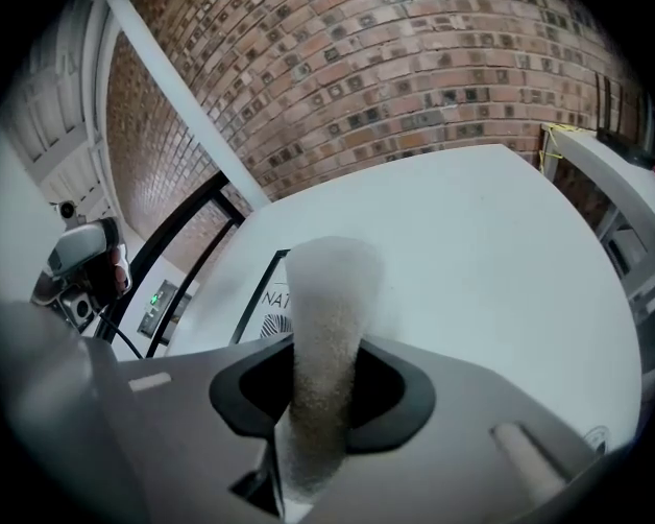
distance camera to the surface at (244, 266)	31.6 cm
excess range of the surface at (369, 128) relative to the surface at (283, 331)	27.0 cm
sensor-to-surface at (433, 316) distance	11.8 cm
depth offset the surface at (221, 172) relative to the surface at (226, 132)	10.8 cm
